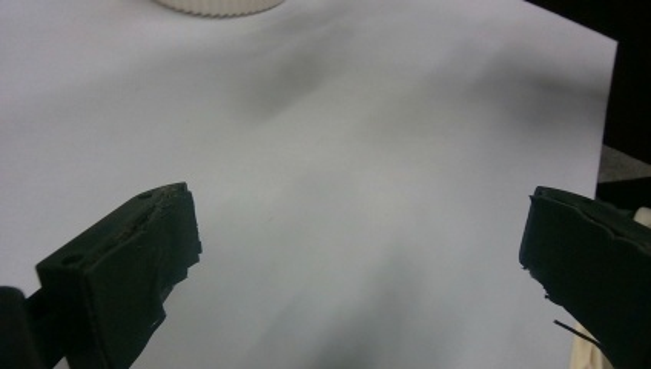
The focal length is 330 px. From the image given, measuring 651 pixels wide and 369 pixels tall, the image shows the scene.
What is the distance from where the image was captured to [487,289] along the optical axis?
164 mm

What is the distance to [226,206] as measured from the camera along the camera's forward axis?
0.549 ft

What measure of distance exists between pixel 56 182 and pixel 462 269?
20.5 cm

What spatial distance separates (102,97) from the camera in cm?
20.0

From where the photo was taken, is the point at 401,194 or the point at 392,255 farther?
the point at 401,194

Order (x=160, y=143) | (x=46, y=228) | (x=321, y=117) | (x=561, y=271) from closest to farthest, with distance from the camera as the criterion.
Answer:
(x=561, y=271)
(x=46, y=228)
(x=160, y=143)
(x=321, y=117)

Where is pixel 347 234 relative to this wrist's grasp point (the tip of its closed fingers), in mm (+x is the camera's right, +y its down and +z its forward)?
(2, 18, 56)

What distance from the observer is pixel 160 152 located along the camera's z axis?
0.18m

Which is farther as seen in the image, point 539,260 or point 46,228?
point 46,228

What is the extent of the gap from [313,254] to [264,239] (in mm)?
25

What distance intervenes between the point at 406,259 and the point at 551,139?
18.0 centimetres

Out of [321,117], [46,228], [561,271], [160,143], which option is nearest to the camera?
[561,271]

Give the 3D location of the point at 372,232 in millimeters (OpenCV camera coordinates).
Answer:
(24, 25, 173)

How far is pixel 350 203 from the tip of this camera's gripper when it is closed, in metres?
0.07

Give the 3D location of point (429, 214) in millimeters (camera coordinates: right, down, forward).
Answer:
(58, 17, 188)

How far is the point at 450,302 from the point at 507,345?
0.096 ft

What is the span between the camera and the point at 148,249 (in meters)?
0.07

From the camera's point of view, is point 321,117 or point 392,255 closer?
point 392,255

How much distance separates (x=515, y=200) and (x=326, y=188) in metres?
0.12

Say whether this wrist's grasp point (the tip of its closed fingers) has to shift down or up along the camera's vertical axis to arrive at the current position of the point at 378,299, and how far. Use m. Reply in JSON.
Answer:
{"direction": "down", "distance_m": 0.044}

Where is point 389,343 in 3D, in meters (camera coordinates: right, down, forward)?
(0.027, 0.067, 0.140)

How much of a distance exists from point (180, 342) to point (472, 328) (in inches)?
4.90

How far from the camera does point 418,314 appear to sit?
5.90 inches

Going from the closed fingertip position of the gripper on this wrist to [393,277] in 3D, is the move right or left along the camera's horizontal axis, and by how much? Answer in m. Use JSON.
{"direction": "right", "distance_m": 0.023}

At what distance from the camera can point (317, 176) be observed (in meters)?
0.19

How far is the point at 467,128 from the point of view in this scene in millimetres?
247

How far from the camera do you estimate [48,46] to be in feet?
0.72
